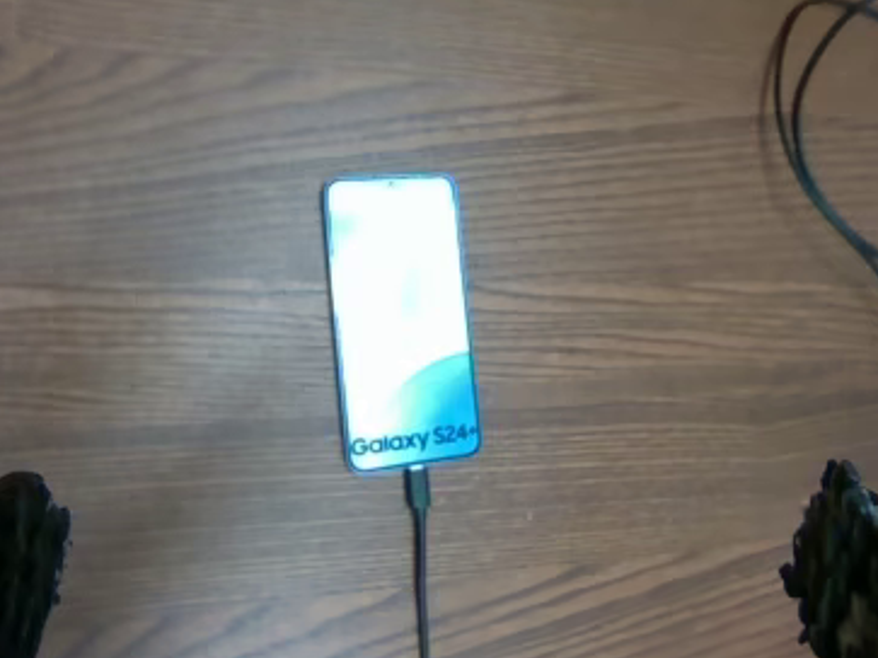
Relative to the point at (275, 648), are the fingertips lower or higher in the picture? In the picture, the fingertips appear higher than the point at (275, 648).
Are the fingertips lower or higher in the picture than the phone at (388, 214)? The fingertips are lower in the picture.
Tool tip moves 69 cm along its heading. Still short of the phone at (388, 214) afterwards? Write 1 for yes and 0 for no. 0
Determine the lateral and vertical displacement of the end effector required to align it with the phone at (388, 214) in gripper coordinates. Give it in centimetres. You'd move 3.0 cm to the left and 10.6 cm down.
